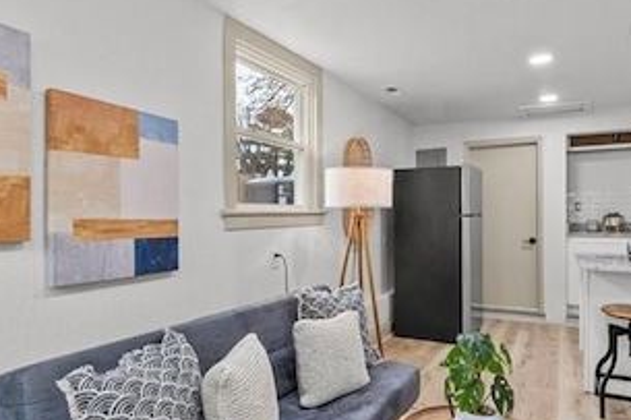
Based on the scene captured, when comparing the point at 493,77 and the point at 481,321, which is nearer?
the point at 493,77

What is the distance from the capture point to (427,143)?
5.88 m

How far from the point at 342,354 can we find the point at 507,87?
3087mm

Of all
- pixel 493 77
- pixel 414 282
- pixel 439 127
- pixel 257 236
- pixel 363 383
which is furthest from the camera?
pixel 439 127

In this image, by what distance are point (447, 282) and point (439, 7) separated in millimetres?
2643

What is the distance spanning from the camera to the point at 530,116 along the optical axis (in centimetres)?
524

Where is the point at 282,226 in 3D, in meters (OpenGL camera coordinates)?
(-0.20, -0.12, -3.25)

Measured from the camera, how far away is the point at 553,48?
3.21m

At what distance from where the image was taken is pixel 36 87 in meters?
1.84

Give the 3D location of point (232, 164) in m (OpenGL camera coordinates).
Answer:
(-0.45, 0.25, -2.76)

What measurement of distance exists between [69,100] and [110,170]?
1.02ft

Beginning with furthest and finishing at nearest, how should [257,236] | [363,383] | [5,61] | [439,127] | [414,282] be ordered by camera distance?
[439,127], [414,282], [257,236], [363,383], [5,61]

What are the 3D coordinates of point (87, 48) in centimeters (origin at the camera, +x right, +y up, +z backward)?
(-91, 65, -202)

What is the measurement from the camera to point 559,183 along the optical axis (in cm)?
515

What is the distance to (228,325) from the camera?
6.96 ft

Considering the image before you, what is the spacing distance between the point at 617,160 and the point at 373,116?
9.66 feet

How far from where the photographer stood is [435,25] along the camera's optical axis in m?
2.88

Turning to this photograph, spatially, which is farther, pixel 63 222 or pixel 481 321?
pixel 481 321

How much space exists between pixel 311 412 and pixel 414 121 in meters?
4.31

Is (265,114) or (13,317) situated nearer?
(13,317)

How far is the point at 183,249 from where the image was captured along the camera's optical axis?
2433 mm

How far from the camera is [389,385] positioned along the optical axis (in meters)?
2.32

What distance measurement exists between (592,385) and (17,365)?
3.37 m
